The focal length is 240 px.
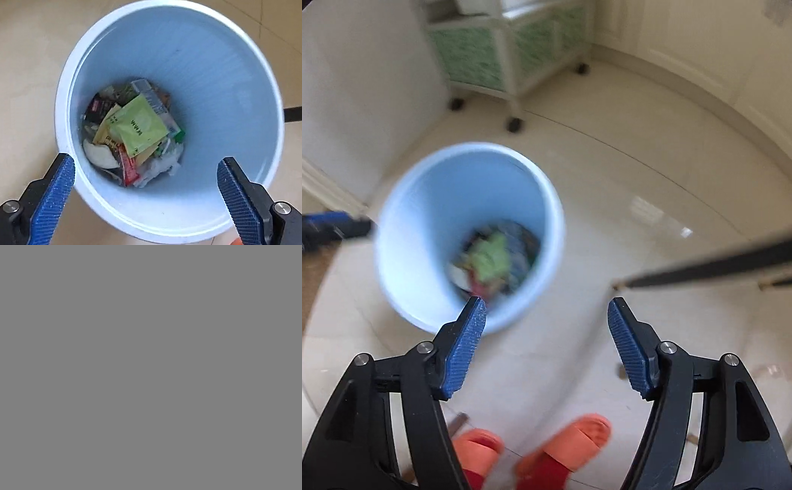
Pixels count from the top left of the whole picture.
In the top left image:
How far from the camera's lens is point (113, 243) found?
1.479 ft

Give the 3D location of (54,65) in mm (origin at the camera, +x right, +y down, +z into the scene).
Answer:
(-200, -116, 469)

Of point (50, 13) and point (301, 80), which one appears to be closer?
point (50, 13)

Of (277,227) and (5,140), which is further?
(5,140)

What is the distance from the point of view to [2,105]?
1.417ft

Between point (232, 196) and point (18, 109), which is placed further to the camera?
point (18, 109)

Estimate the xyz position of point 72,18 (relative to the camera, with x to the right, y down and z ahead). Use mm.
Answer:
(-177, -230, 492)

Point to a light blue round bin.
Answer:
[213,68]

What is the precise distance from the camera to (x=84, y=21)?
498 mm

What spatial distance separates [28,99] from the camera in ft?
1.472

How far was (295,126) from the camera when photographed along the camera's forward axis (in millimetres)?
610

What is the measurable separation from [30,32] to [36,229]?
0.509 metres

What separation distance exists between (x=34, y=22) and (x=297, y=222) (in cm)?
56.7

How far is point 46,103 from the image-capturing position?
18.09 inches

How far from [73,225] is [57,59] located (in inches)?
13.27

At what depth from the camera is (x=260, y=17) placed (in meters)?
0.631

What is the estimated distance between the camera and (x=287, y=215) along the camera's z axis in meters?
0.069

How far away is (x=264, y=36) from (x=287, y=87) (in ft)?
0.542
